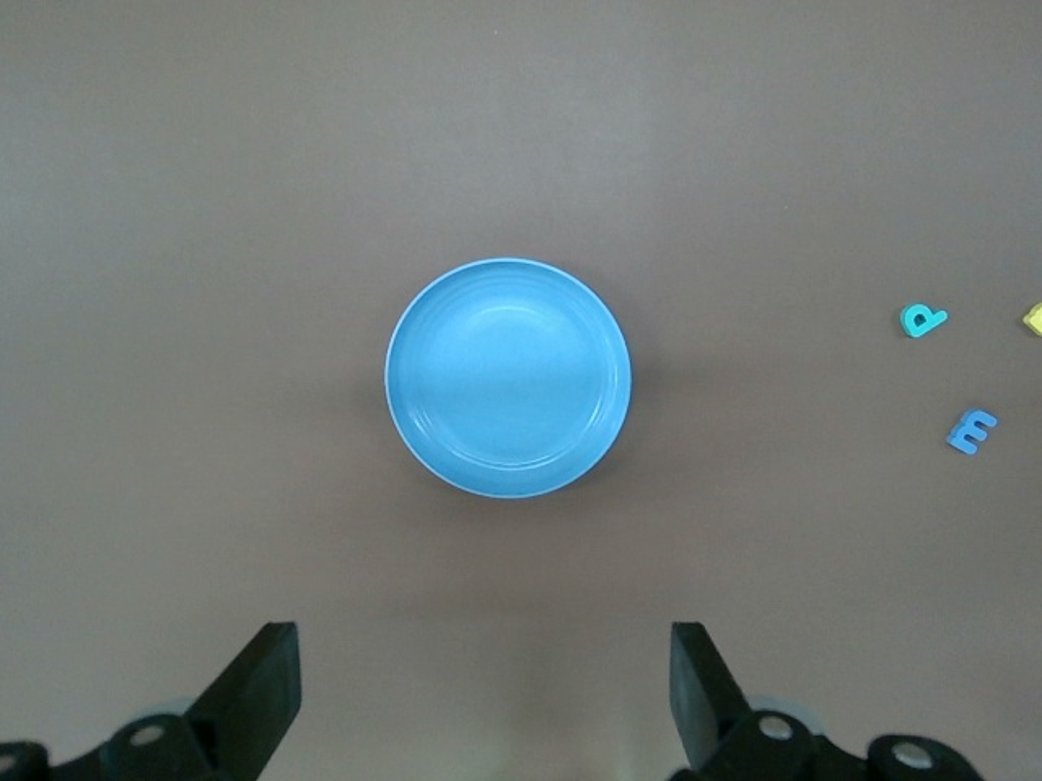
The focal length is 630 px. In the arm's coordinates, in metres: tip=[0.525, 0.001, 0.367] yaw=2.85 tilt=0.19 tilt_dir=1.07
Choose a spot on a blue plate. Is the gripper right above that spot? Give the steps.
Blue plate: pixel (508, 358)
Spot straight below the gripper: (530, 354)
Error right in the picture ≈ -0.018 m
Error up in the picture ≈ -0.003 m
Picture right, in the arm's axes = (cos(yaw), sin(yaw)) = (cos(2.85), sin(2.85)) = (-0.958, 0.287)
Picture up, in the arm's axes = (-sin(yaw), cos(yaw)) = (-0.287, -0.958)
Move = error right * picture right + error up * picture up = -0.018 * (-0.958, 0.287) + (-0.003) * (-0.287, -0.958) = (0.018, -0.002) m
New position = tip + move = (0.525, 0.001) + (0.018, -0.002) = (0.543, -0.001) m
Distance to move = sqrt(0.018^2 + (-0.002)^2) = 0.018 m
Lined up (within 0.02 m)? 0.018 < 0.02, so yes
